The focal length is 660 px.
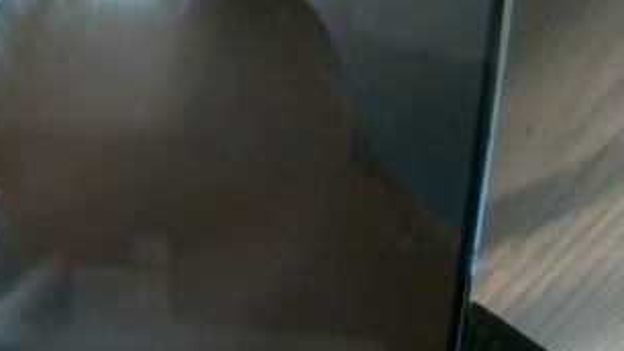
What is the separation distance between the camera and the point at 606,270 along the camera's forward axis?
0.34m

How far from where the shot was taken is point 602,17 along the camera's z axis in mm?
219

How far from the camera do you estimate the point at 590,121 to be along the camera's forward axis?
0.837 ft

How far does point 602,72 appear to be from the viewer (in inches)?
9.37

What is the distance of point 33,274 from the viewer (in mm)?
99

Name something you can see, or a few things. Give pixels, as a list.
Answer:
- phone (166, 86)
